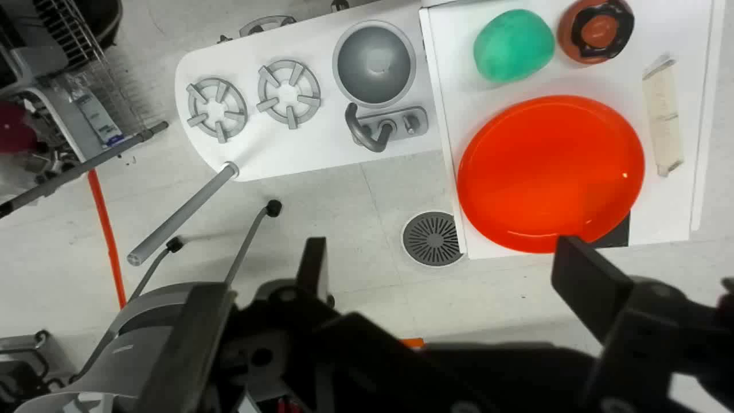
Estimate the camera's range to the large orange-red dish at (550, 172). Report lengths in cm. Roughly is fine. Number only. 46
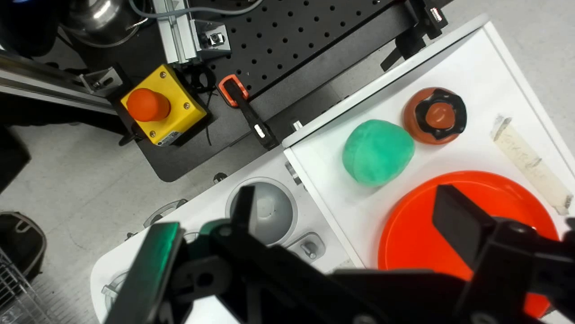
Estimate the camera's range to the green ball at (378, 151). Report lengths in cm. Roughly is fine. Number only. 30
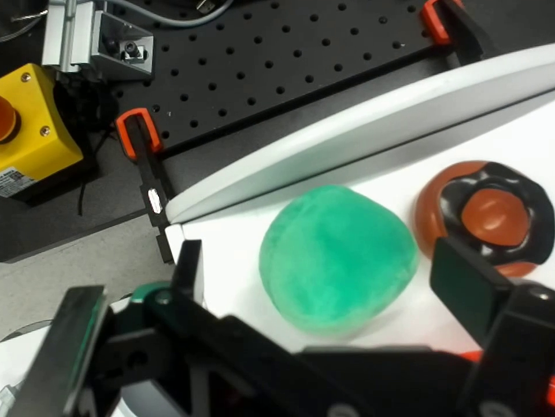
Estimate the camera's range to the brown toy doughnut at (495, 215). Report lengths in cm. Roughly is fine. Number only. 20
